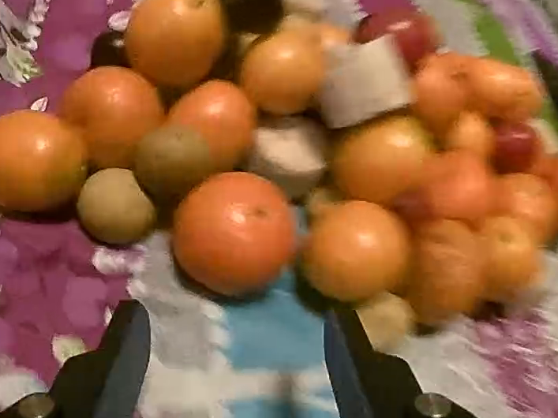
the large orange at 234,233 aperture needed (millimetres): 40
